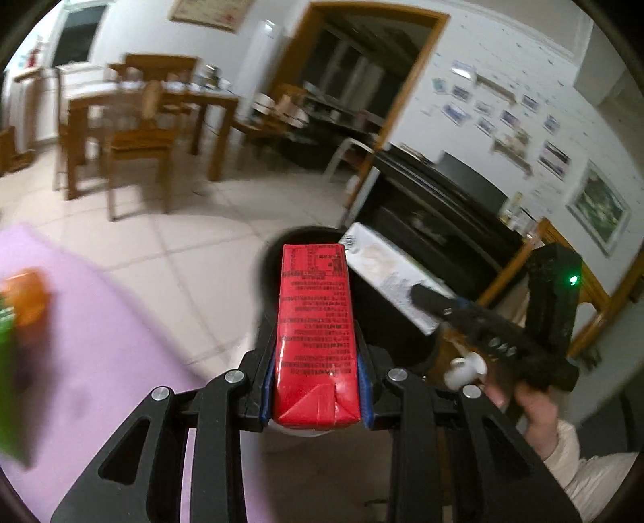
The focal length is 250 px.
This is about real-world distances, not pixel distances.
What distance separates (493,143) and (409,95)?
0.935 m

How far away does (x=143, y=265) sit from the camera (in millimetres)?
1062

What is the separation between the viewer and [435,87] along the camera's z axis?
1.628 m

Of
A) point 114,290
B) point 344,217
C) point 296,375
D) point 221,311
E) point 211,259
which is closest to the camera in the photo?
point 296,375

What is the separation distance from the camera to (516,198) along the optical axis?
4.131 feet

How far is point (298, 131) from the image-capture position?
2.616 metres

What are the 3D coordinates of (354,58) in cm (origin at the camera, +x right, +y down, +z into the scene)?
(77.5, -426.5, 359.4)

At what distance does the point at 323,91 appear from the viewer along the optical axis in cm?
387.0

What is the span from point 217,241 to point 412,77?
231.8 centimetres

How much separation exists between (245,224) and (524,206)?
2.020m

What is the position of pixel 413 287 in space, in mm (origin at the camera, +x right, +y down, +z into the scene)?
(77, 14, 185)

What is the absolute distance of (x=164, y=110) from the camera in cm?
193.2

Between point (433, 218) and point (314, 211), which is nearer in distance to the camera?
point (433, 218)

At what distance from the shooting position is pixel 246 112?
282.1cm

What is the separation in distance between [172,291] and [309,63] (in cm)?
429.5

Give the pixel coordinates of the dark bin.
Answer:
(278,257)

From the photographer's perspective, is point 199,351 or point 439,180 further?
point 439,180

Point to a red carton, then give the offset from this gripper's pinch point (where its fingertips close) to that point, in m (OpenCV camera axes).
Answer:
[315,342], offset (0.000, -0.009, -0.046)

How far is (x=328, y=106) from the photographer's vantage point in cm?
342.8
